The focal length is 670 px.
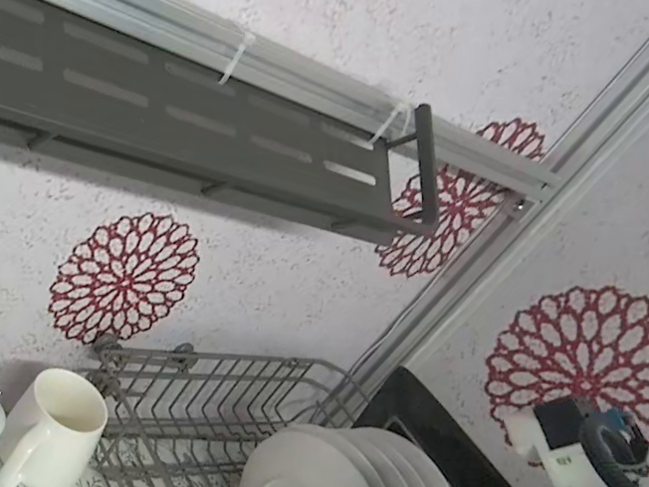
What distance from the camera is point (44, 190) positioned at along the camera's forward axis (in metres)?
0.524

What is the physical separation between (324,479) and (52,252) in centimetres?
33.8

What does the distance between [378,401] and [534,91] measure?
335 millimetres

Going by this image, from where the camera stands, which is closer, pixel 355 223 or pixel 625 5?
pixel 355 223

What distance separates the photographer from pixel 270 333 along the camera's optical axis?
2.794ft

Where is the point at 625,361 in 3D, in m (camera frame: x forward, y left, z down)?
(0.898, -0.298, 0.126)

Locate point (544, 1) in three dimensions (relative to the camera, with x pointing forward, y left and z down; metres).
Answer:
(0.733, -0.172, -0.195)

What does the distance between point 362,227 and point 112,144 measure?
0.909 feet

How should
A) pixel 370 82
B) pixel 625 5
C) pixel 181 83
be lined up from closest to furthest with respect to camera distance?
pixel 181 83
pixel 370 82
pixel 625 5

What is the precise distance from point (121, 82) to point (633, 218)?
66.7 centimetres

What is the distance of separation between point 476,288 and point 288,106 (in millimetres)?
499

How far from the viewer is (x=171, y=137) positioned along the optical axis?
1.455ft

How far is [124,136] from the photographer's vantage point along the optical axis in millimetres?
410

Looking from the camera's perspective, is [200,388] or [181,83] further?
[200,388]

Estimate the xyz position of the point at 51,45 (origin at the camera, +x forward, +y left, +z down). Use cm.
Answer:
(38.2, 15.8, -11.3)

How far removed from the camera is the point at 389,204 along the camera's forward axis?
624 mm

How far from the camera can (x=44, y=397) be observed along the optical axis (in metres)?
0.586

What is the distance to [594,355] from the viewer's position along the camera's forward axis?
3.008 ft

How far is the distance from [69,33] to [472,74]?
440mm

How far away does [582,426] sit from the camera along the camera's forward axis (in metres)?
0.503

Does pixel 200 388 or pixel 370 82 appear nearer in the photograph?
pixel 370 82

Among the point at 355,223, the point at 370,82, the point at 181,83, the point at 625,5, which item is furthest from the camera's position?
the point at 625,5

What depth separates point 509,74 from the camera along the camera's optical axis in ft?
2.538
